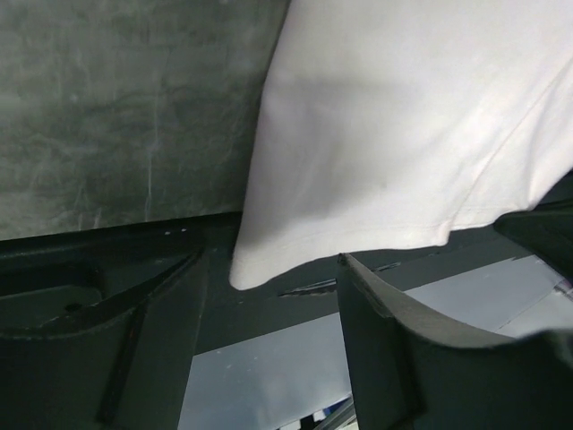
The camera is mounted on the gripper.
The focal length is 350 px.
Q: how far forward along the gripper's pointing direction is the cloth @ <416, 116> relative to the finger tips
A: About 1.9 inches.
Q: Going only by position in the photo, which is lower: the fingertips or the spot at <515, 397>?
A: The spot at <515, 397>.
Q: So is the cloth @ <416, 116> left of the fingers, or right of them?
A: Right.
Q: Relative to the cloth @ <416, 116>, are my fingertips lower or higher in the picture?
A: Lower.
